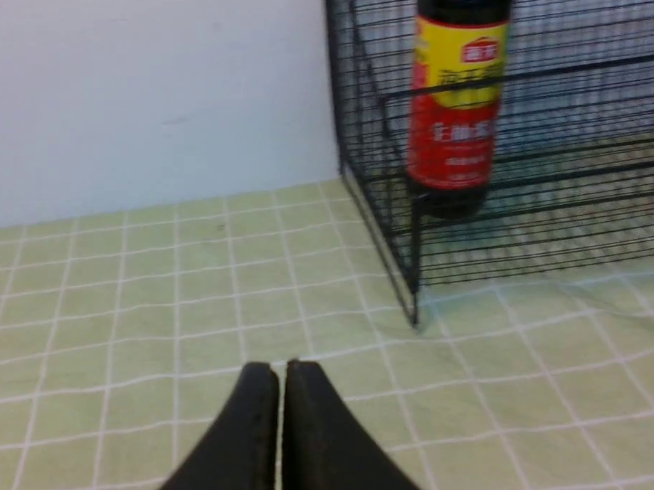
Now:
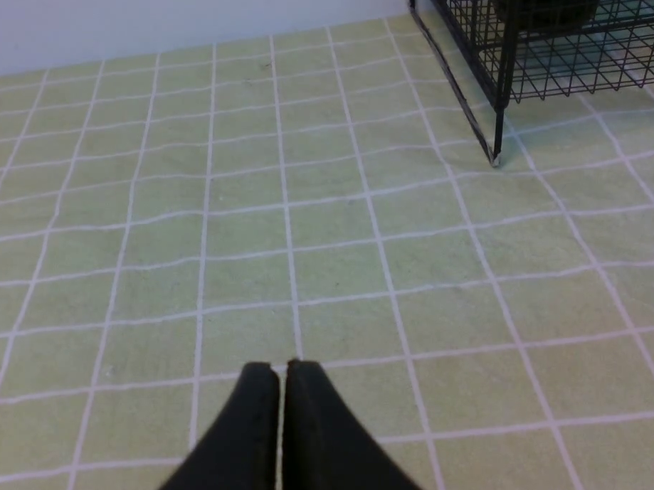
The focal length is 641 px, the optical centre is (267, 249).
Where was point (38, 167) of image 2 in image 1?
[24, 327]
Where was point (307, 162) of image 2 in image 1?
[262, 325]
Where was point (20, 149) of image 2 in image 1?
[6, 308]
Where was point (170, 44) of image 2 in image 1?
[139, 202]
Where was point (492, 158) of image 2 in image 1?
[412, 325]
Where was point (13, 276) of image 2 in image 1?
[7, 440]
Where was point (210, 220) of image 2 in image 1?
[180, 382]
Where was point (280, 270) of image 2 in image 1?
hidden
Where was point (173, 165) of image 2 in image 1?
[146, 326]
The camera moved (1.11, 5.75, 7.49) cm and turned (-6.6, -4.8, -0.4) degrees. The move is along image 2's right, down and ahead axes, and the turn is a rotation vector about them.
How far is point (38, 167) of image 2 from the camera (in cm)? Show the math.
Match in image 1: (24, 327)
Lens distortion: small
Without the rotation = (24, 327) rotated by (6.6, 4.8, 0.4) degrees = (85, 250)
Shift in y = 250 − 167 = 83 px
Pixels from centre = 250 − 249 = 1 px
Depth = (focal length × move down − pixels from centre × move ahead) / shift = (641 × 5.75 − 1 × 7.49) / 83 = (3685.75 − 7.49) / 83 = 3678.26 / 83 = 44.3 cm
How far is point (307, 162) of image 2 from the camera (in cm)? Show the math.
Match in image 1: (262, 325)
Lens distortion: small
Without the rotation = (262, 325) rotated by (6.6, 4.8, 0.4) degrees = (315, 251)
Shift in y = 251 − 162 = 89 px
Pixels from centre = 251 − 249 = 2 px
Depth = (focal length × move down − pixels from centre × move ahead) / shift = (641 × 5.75 − 2 × 7.49) / 89 = (3685.75 − 14.98) / 89 = 3670.77 / 89 = 41.2 cm
